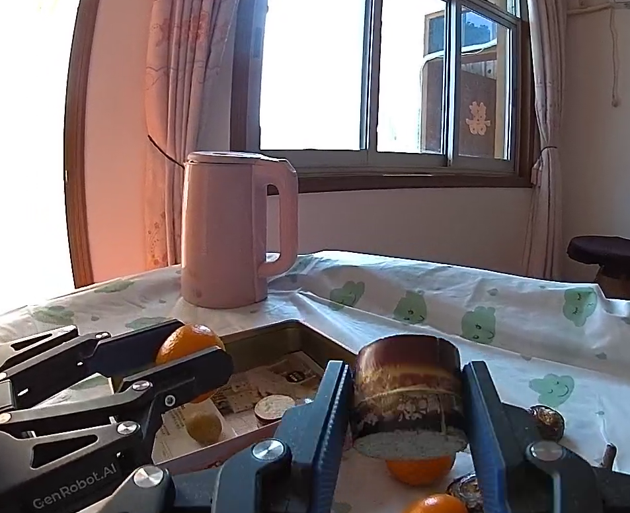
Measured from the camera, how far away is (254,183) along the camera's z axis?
556mm

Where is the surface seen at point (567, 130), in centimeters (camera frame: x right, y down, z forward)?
(159.1, -84.4, 216.6)

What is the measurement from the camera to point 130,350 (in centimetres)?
18.9

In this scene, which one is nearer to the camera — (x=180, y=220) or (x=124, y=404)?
(x=124, y=404)

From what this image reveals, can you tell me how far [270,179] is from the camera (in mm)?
554

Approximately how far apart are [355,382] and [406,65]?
6.235 ft

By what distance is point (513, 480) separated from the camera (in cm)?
6.3

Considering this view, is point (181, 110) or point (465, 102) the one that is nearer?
point (181, 110)

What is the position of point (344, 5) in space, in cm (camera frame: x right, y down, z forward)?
(7.0, -104.9, 147.3)

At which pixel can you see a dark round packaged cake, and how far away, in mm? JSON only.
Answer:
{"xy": [408, 394], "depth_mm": 98}

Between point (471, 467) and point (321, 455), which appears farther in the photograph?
point (471, 467)

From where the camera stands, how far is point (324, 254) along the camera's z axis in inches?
25.29

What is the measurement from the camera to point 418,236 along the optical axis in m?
1.782

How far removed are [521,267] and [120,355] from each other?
2.468 metres

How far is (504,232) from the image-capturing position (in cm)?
211.5

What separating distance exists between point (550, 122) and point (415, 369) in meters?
2.436

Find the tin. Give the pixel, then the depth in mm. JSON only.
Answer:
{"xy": [292, 333], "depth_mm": 410}

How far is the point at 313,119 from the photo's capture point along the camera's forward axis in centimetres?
152.4

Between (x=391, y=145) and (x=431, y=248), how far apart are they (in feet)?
1.678
